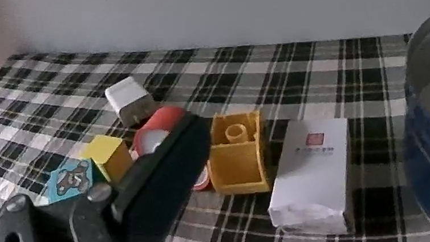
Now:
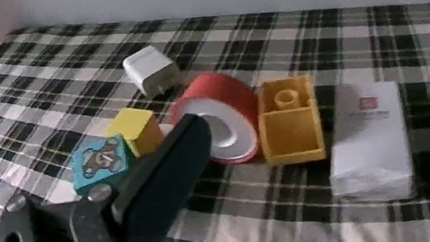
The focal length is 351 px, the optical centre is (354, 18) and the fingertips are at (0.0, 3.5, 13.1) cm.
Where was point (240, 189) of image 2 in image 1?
[194, 214]
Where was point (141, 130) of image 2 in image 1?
[110, 155]
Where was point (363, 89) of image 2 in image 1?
[313, 125]
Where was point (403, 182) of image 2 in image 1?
[337, 218]
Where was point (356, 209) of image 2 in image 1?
[296, 240]
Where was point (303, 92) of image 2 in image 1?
[251, 126]
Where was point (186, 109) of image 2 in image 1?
[145, 138]
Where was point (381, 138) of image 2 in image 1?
[321, 174]
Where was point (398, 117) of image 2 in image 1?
[343, 153]
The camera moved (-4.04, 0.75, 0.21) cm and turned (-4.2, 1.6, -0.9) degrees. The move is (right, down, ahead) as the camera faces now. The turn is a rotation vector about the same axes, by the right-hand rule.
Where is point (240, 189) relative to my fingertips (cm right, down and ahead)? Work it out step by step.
Match in image 1: (194, 214)
Lens distortion: too large to triangulate
Depth by eye ≈ 18.4 cm
Right of the camera ≈ -6.8 cm
Down from the camera ≈ 10.2 cm
Offset = (right, down, depth) - fingertips = (-6.8, 10.2, 18.4) - (0.0, 3.5, 13.1) = (-6.8, 6.7, 5.3) cm
Between the fingers? no
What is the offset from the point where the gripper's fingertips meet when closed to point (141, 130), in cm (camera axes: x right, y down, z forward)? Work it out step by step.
Match in image 1: (110, 155)
Lens distortion: too large to triangulate
Depth by eye ≈ 18.7 cm
Right of the camera ≈ -13.6 cm
Down from the camera ≈ 7.2 cm
Offset = (right, down, depth) - fingertips = (-13.6, 7.2, 18.7) - (0.0, 3.5, 13.1) = (-13.6, 3.7, 5.6) cm
Between the fingers? no
